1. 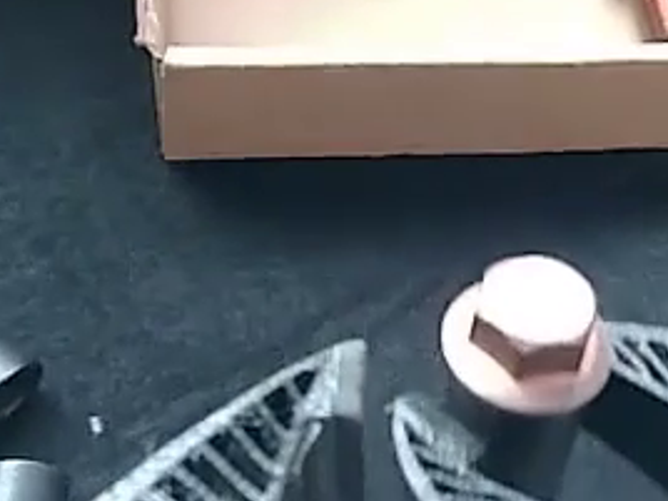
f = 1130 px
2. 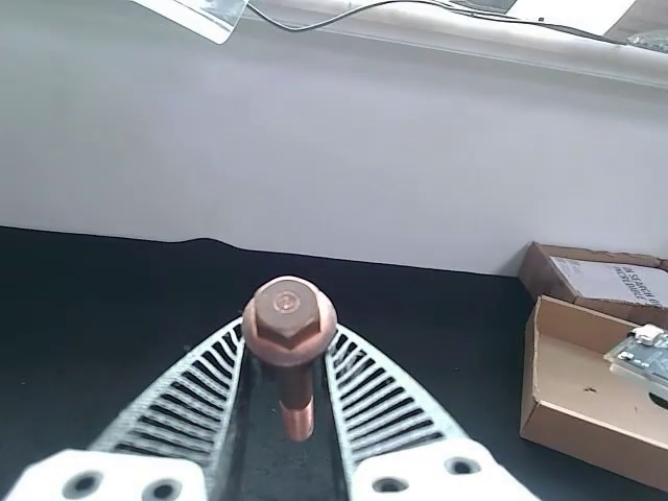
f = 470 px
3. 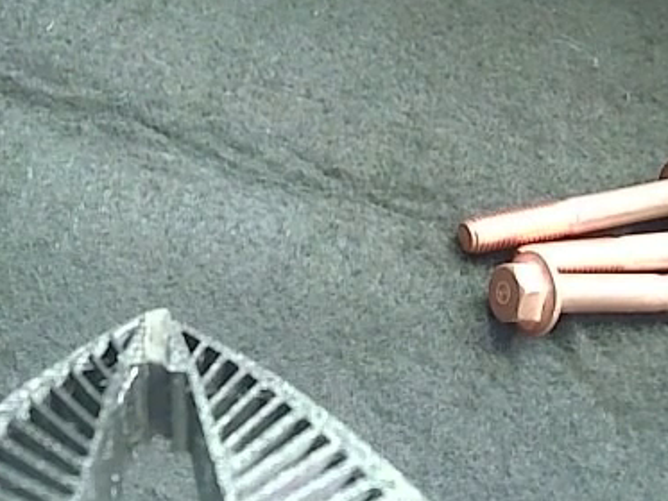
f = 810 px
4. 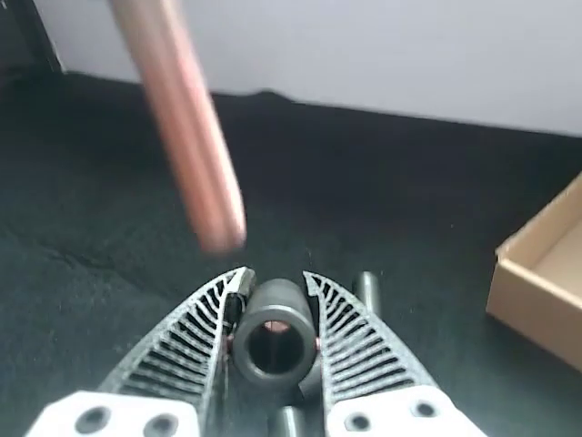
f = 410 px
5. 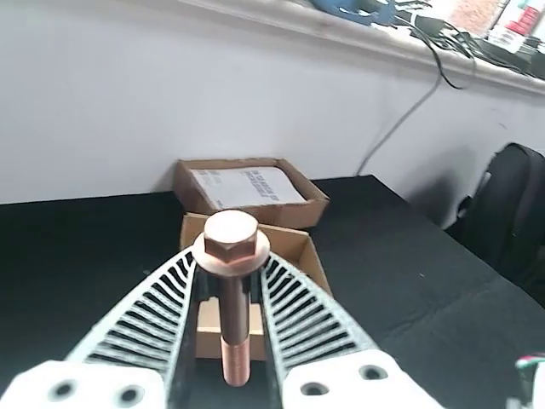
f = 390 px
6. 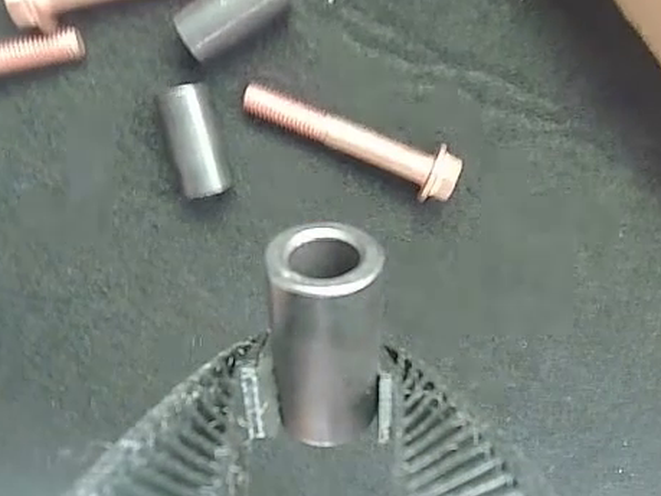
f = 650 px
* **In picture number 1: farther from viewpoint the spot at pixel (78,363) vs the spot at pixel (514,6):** the spot at pixel (514,6)
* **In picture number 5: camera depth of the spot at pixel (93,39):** 46 centimetres
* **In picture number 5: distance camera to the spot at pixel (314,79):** 68 centimetres
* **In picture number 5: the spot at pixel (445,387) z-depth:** 46 centimetres
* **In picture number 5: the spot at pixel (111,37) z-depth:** 47 centimetres
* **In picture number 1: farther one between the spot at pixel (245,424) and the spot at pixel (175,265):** the spot at pixel (175,265)
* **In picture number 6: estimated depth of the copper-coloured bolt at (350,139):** 22 centimetres
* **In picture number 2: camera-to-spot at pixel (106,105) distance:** 55 centimetres
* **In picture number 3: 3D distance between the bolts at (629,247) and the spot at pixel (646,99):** 6 centimetres
